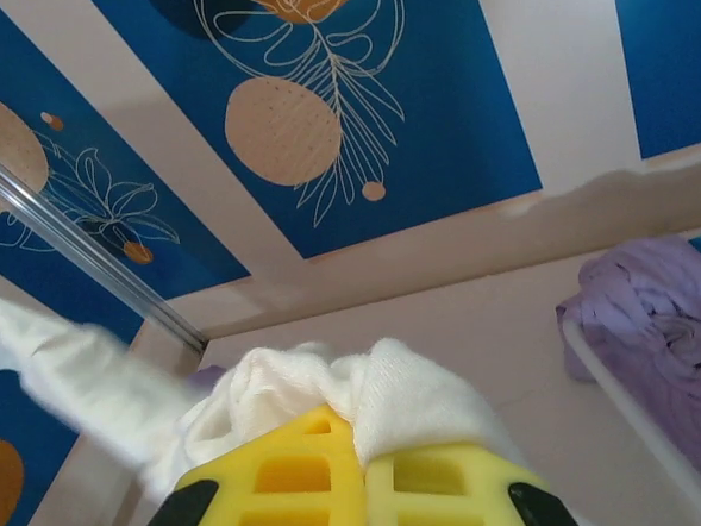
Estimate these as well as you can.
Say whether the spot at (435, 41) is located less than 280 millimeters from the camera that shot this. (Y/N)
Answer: N.
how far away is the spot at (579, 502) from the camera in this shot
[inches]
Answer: It's about 19.2 inches away.
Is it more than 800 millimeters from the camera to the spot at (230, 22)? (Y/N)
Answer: N.
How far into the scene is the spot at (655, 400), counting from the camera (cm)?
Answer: About 48.7 centimeters from the camera.
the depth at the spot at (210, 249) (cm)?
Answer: 87.0 centimeters or so.
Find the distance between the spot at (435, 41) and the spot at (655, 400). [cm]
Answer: roughly 46.4 centimeters
